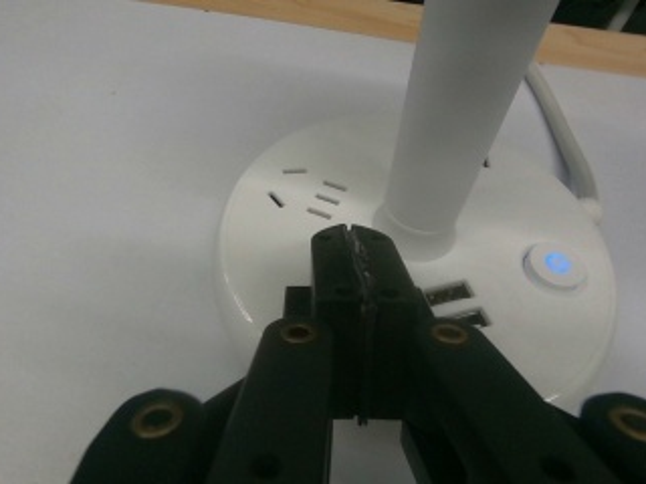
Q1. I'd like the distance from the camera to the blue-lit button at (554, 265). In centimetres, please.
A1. 12.6 centimetres

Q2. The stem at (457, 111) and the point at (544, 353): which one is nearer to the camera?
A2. The stem at (457, 111)

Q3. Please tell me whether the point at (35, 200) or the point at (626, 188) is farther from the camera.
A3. The point at (626, 188)

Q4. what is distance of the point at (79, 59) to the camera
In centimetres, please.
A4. 23.2 centimetres

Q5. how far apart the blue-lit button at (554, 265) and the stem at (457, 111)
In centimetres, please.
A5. 6.1 centimetres

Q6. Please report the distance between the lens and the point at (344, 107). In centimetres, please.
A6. 21.9 centimetres

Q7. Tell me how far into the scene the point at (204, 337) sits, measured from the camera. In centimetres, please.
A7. 13.9 centimetres

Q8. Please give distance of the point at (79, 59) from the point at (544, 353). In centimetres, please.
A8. 25.7 centimetres

